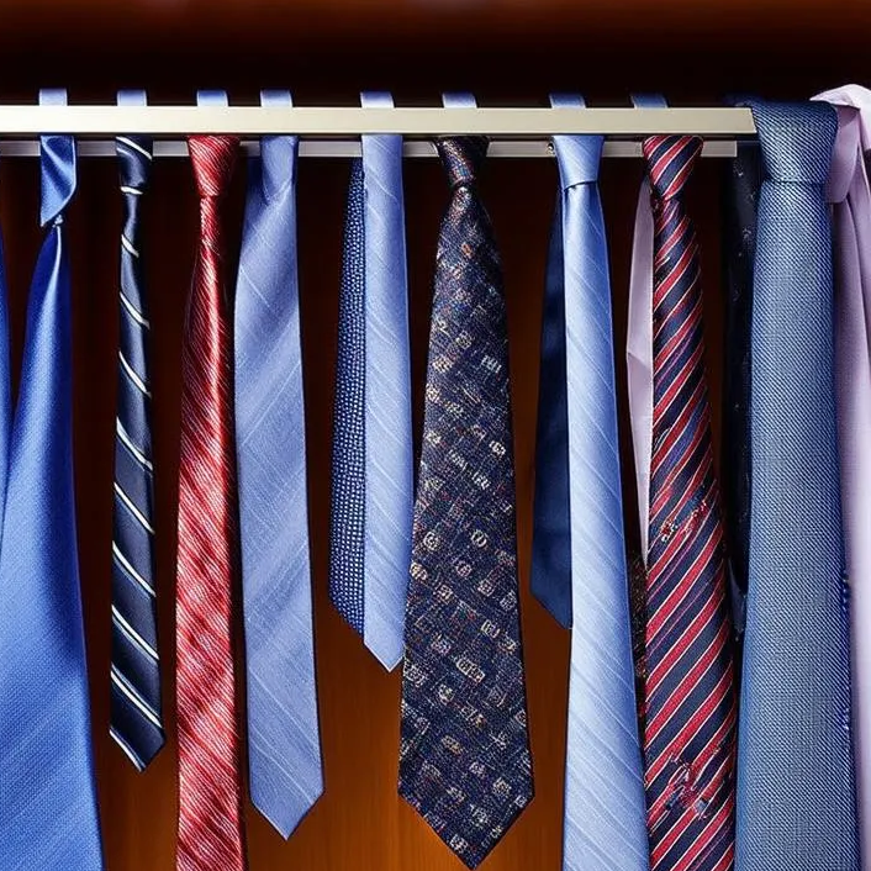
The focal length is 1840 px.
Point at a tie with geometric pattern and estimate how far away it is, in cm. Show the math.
Pixel: (463, 552)
Edge pixels: (468, 137), (468, 865)
Size in pixels = 865 - 137 = 728 px
Physical size ≈ 46.9 cm
Distance from the camera = focal length · physical size / size in pixels = 1840 · 46.9 / 728 = 118.5 cm
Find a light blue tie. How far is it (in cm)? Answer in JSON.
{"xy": [35, 691], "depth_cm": 117.3}
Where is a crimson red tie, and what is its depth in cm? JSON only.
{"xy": [206, 603], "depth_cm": 120.1}
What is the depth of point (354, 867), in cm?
137.9
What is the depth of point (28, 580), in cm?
117.3
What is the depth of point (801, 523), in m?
1.160
